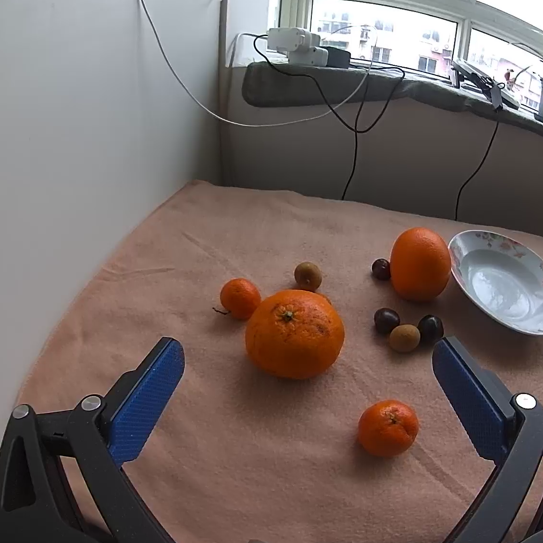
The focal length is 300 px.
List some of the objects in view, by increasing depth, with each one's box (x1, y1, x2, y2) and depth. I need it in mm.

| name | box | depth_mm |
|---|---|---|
| orange fruit | [358, 399, 419, 457] | 159 |
| large orange mandarin | [245, 290, 345, 379] | 195 |
| dark purple grape | [418, 315, 444, 345] | 243 |
| orange fruit | [220, 278, 261, 320] | 248 |
| dark purple grape | [374, 308, 400, 335] | 253 |
| large orange mandarin | [390, 227, 451, 302] | 265 |
| dark purple grape | [371, 259, 391, 281] | 313 |
| white power adapter | [267, 28, 328, 66] | 451 |
| black power adapter | [325, 46, 351, 69] | 494 |

